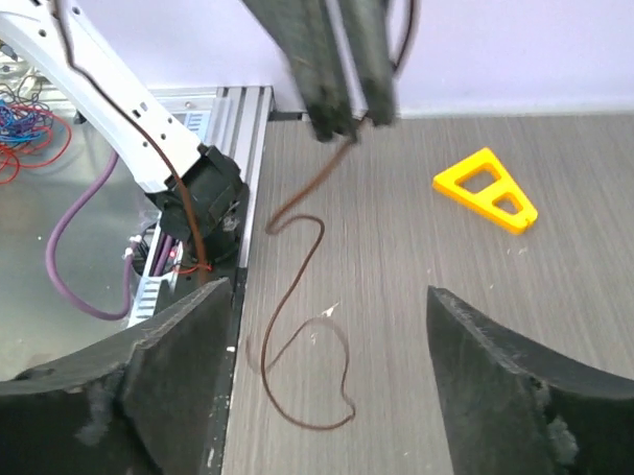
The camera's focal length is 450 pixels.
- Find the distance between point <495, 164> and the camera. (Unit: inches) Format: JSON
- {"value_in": 23.5}
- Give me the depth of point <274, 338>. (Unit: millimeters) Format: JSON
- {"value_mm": 498}
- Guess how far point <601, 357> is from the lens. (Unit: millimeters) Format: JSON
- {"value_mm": 454}
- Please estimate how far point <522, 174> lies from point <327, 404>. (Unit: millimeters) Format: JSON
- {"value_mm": 399}
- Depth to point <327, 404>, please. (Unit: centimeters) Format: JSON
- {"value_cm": 45.2}
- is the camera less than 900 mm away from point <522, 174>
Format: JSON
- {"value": true}
